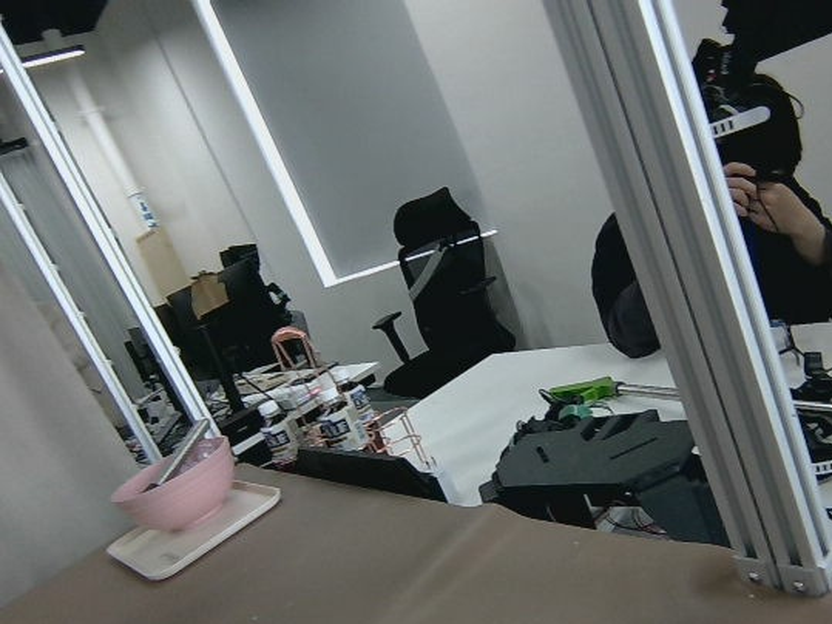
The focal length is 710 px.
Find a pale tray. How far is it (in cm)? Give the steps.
Position in the image: (202, 532)
Edges: (124, 566), (281, 493)
Size in pixels = √((281 − 124)² + (566 − 493)²) = 173 px
True size ≈ 25.9 cm
Depth = focal length × true size / size in pixels = 710 × 25.9 / 173 = 106.3 cm
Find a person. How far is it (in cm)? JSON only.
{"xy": [792, 261], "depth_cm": 138.1}
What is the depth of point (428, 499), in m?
0.913
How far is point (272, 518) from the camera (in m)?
1.056
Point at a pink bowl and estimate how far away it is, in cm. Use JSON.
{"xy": [170, 482], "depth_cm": 110.1}
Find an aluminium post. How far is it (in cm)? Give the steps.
Position in the image: (687, 309)
Edges: (648, 310), (755, 273)
Size in pixels = √((755 − 648)² + (310 − 273)²) = 113 px
True size ≈ 6.8 cm
Depth = focal length × true size / size in pixels = 710 × 6.8 / 113 = 42.7 cm
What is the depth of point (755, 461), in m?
0.459
